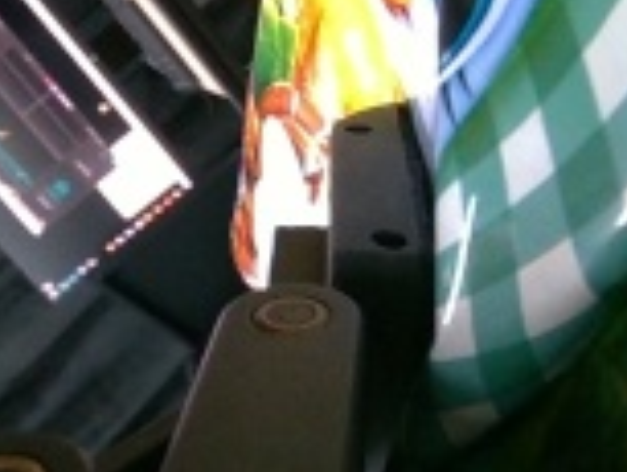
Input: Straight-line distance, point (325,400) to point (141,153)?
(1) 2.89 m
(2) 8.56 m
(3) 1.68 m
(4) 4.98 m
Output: 3
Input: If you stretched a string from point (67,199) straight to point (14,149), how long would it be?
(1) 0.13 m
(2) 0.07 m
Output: 1
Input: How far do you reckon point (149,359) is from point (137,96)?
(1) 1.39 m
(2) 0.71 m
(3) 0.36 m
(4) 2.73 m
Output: 2
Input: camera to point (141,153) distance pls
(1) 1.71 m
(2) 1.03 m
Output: 1
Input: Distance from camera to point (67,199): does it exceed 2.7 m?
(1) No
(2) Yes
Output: 1
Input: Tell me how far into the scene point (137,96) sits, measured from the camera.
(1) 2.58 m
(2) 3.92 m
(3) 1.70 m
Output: 3
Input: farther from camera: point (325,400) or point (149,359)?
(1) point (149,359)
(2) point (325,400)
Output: 1
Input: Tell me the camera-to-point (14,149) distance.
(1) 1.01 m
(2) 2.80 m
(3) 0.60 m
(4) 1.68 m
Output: 4
